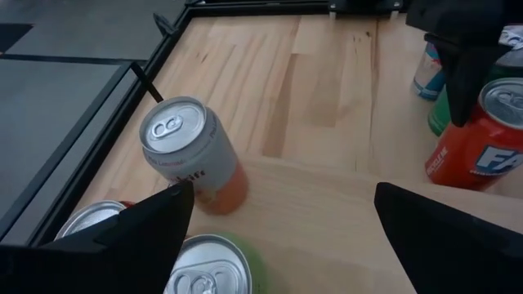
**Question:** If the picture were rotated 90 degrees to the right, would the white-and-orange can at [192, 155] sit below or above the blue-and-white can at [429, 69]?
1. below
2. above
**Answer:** 2. above

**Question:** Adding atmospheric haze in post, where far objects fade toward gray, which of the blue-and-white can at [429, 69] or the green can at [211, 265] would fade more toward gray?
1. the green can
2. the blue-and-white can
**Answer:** 2. the blue-and-white can

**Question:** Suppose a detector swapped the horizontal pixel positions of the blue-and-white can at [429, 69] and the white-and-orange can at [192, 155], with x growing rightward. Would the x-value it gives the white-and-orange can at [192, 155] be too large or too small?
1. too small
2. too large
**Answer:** 2. too large

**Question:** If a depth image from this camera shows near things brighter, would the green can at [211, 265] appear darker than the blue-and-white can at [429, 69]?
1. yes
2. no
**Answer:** 2. no

